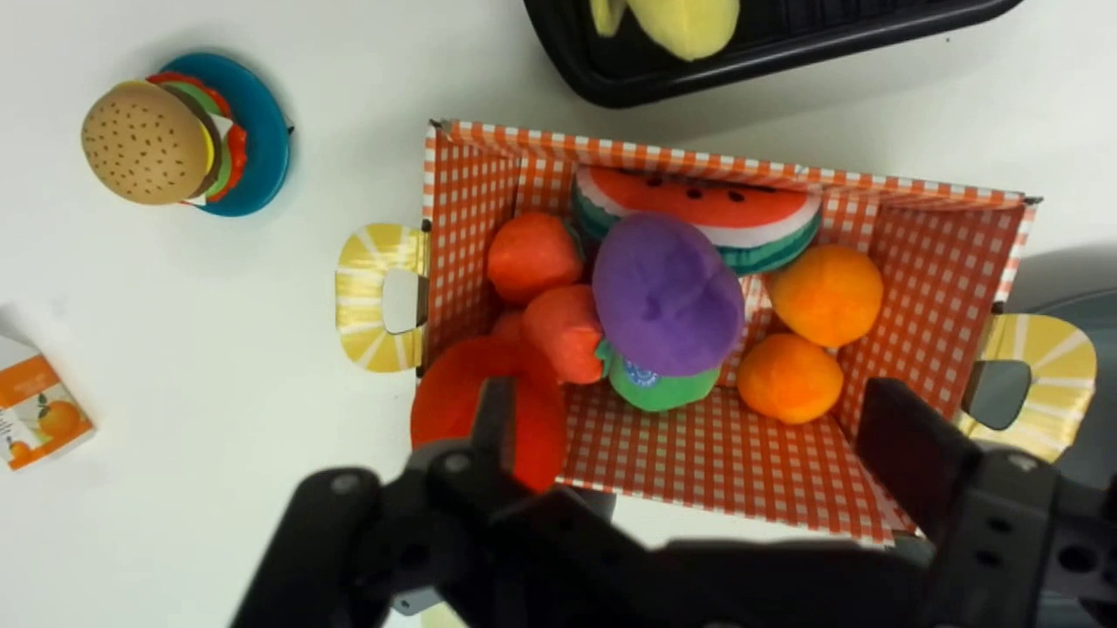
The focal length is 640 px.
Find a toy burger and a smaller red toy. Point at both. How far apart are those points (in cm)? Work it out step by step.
Toy burger: pixel (149, 144), depth ≈ 34.7 cm
Smaller red toy: pixel (534, 258), depth ≈ 33.9 cm
Offset in the image plane ≈ 21.8 cm
Depth offset = 34.7 - 33.9 = 0.8 cm
Total distance = √(offset in the image plane² + depth offset²) = √(21.8² + 0.8²) = 21.8 cm
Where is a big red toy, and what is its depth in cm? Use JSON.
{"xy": [441, 405], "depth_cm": 28.7}
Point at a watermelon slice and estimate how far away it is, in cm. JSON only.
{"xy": [768, 228], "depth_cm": 32.7}
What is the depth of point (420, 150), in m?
0.39
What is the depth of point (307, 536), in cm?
9.5
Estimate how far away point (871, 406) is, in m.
0.15
